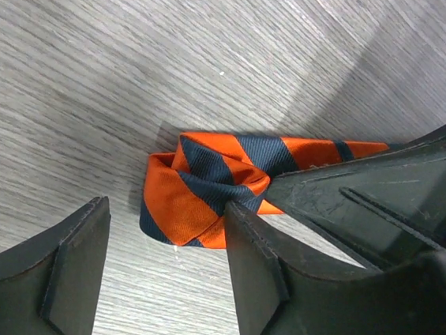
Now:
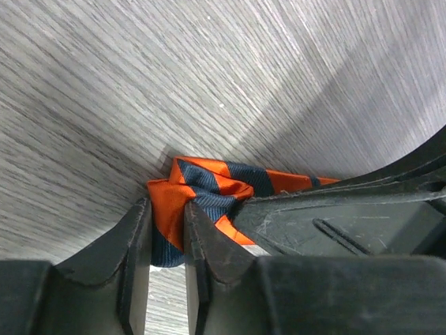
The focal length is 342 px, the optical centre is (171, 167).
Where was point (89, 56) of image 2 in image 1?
[85, 42]
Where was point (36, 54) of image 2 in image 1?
[40, 46]
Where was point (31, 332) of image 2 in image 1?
on the gripper
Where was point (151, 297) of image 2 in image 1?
[181, 267]
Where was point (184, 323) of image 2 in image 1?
[223, 297]
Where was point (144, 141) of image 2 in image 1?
[149, 113]
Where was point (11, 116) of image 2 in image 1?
[27, 100]
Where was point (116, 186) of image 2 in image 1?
[128, 157]
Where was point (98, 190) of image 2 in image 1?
[112, 162]
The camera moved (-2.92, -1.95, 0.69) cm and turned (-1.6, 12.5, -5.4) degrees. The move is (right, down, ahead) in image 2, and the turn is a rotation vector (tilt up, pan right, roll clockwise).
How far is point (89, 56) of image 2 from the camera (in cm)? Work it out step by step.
Match in image 1: (85, 42)
Lens distortion: small
Without the rotation = (85, 42) rotated by (1.6, -12.5, 5.4) degrees = (13, 8)
Disparity in x = 13 - 89 = -76 px
Pixels from centre = 13 - 171 = -158 px
Depth = (focal length × move right - pixels from centre × move ahead) / disparity = (342 × (-2.92) - (-158) × 0.69) / (-76) = (-998.64 - (-109.02)) / (-76) = -889.62 / (-76) = 11.7 cm
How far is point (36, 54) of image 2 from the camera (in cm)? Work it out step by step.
Match in image 1: (40, 46)
Lens distortion: small
Without the rotation = (40, 46) rotated by (1.6, -12.5, 5.4) degrees = (-42, 3)
Disparity in x = -42 - 36 = -78 px
Pixels from centre = -42 - 171 = -213 px
Depth = (focal length × move right - pixels from centre × move ahead) / disparity = (342 × (-2.92) - (-213) × 0.69) / (-78) = (-998.64 - (-146.97)) / (-78) = -851.67 / (-78) = 10.9 cm
